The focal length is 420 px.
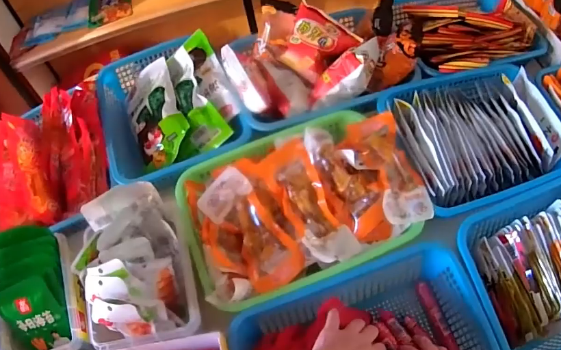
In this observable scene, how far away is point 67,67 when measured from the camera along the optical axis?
1781 millimetres

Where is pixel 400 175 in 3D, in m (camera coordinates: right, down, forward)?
(0.173, 0.000, 0.595)

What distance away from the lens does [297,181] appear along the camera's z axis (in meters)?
0.60

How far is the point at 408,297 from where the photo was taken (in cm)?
59.8

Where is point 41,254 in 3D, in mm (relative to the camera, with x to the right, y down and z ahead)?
(-344, 113, 532)

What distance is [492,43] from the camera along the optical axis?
732mm

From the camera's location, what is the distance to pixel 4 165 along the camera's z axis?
0.67m

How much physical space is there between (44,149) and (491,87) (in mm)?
831

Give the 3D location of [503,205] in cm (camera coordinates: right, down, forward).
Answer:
(34.6, 4.5, 58.9)

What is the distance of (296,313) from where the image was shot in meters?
0.56

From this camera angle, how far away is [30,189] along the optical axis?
2.119ft

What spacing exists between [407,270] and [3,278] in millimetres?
615

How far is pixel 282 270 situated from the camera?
562mm

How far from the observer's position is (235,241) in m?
0.60

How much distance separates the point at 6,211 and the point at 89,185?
0.17 meters

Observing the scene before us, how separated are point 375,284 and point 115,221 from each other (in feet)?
1.23
